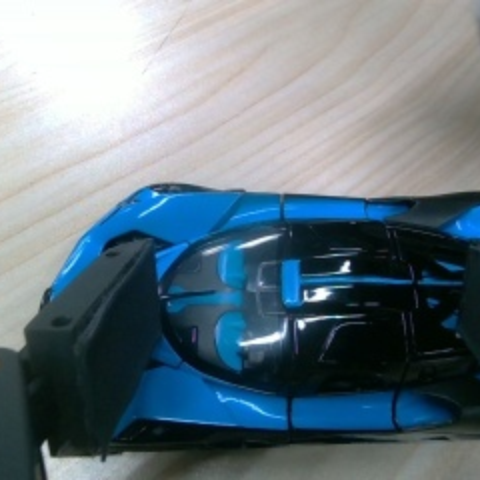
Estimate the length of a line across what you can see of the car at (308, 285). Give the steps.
Actual span ≈ 5.6 cm
Opposite edges: (307, 194), (311, 440)
Span in pixels = √((311 - 307)² + (440 - 194)²) = 246 px
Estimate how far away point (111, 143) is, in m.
0.16
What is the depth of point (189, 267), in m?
0.10
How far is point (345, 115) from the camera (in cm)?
17.3
